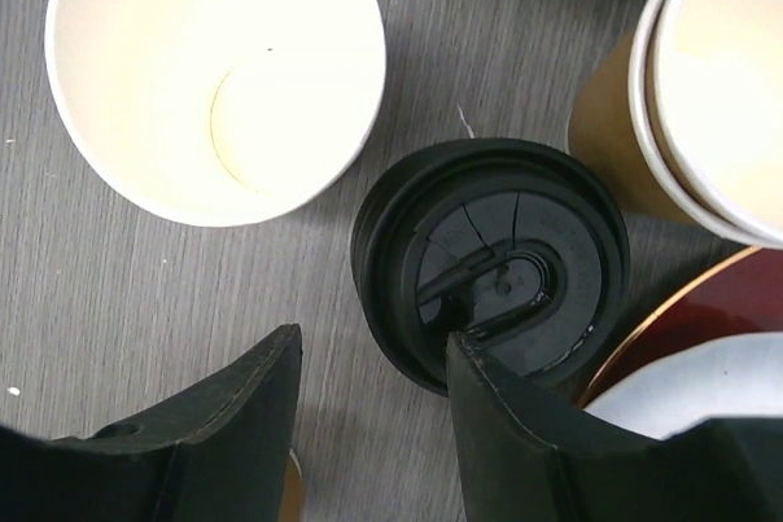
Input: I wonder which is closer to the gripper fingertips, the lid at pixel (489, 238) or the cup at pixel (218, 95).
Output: The lid is nearer.
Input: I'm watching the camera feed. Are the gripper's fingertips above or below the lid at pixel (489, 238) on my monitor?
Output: In the image, the gripper's fingertips are below the lid at pixel (489, 238).
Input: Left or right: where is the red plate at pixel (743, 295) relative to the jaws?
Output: I'd say right.
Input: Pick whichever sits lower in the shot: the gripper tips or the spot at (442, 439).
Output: The spot at (442, 439) is lower in the shot.
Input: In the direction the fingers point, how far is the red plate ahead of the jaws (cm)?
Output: 5.4 centimeters along the approach axis.
